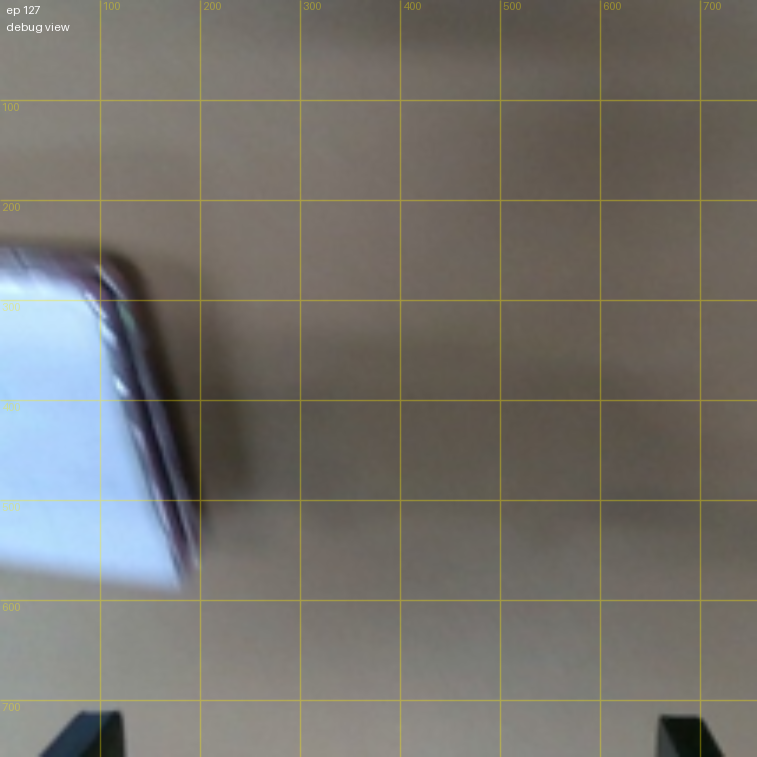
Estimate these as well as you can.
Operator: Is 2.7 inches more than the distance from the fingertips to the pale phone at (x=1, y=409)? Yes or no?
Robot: no
